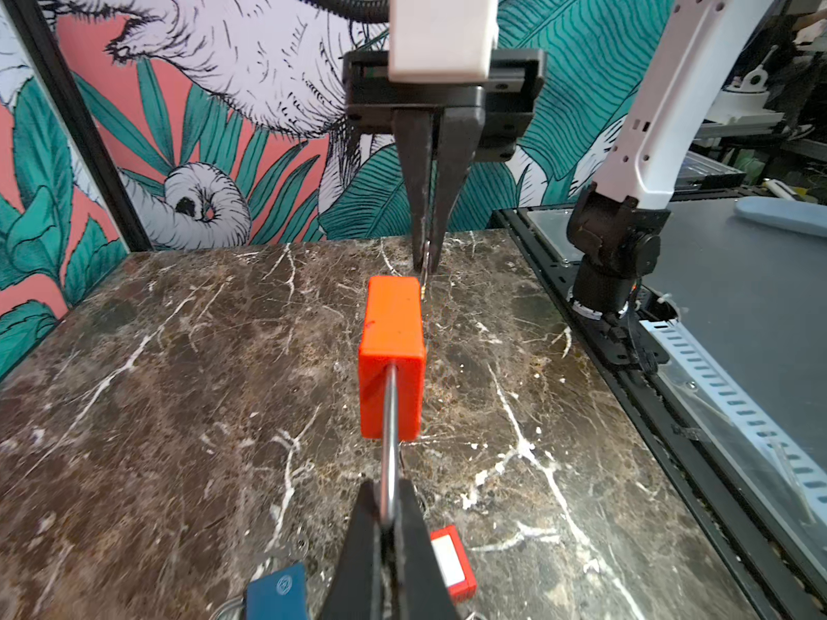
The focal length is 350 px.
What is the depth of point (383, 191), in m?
0.689
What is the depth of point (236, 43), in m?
0.546
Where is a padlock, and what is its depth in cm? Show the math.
Pixel: (278, 595)
Endpoints: (246, 591), (305, 591)
Apparent size = 305 - 246 = 59 px
True size ~ 4.1 cm
Depth = focal length * true size / apparent size = 350 * 4.1 / 59 = 24.3 cm
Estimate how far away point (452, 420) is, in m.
0.353
